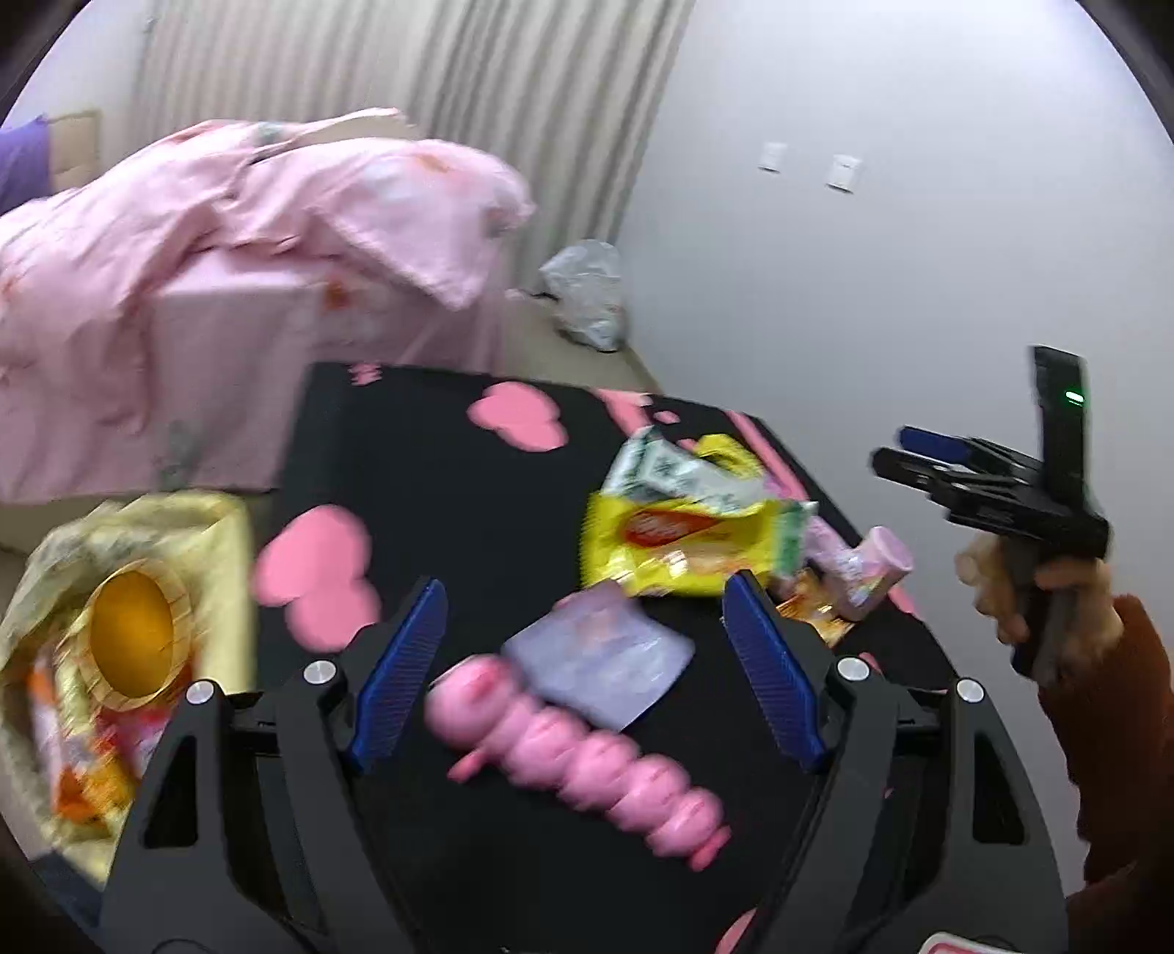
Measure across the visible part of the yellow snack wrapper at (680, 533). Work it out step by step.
True size: about 5.7 cm
Edge pixels: (679, 594), (682, 500)
Size in pixels = sqrt((682 - 679)^2 + (594 - 500)^2) = 94 px
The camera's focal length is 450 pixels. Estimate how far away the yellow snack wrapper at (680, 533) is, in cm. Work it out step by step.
Distance = focal length * true size / size in pixels = 450 * 5.7 / 94 = 27.3 cm
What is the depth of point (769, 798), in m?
0.175
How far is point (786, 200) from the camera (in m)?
0.949
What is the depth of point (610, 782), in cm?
14.9
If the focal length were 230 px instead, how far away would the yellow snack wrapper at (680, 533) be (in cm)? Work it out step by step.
Distance = focal length * true size / size in pixels = 230 * 5.7 / 94 = 13.9 cm
